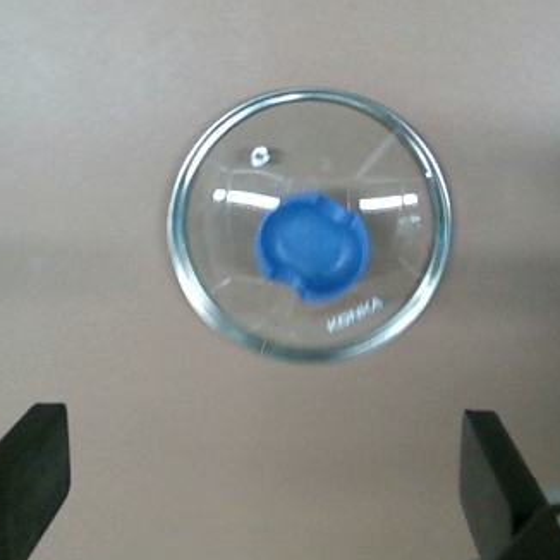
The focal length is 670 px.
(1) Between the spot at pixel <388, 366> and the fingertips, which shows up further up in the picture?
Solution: The spot at pixel <388, 366> is further up in the picture.
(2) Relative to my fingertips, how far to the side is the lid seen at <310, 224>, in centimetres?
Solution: Roughly 1.1 cm to the right.
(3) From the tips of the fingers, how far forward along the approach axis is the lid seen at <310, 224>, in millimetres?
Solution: About 187 mm along the axis.
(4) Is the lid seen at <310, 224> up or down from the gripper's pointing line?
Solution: The gripper should go up.
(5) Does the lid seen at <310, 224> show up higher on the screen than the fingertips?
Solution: Yes.
